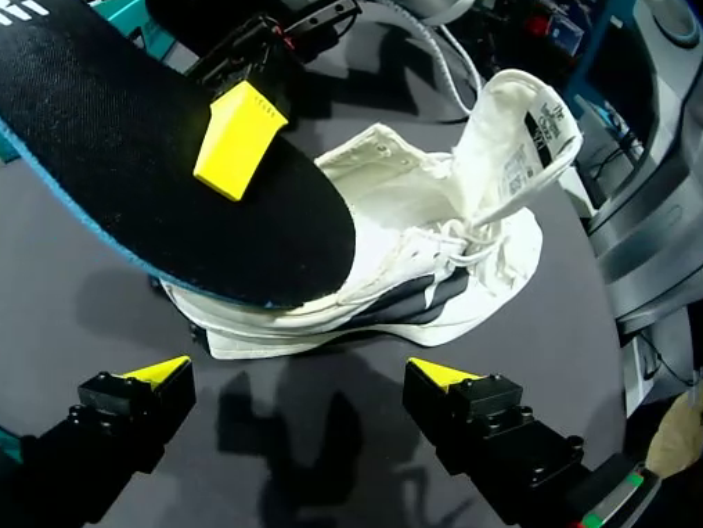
From where the picture was taken, the sewn label at pixel (545,121) is about 10.3 cm away.
In camera coordinates, the spot at (539,352) has a depth of 22.6 cm.
In this photo, of the spot at (435,315) and the spot at (335,290), the one closer to the camera is the spot at (335,290).
The spot at (129,286) is at a depth of 18.6 cm.
The depth of the spot at (439,320) is 18.3 cm.
The camera is separated from the spot at (436,132) by 33.2 cm.
The photo places the spot at (480,352) at a depth of 21.8 cm.
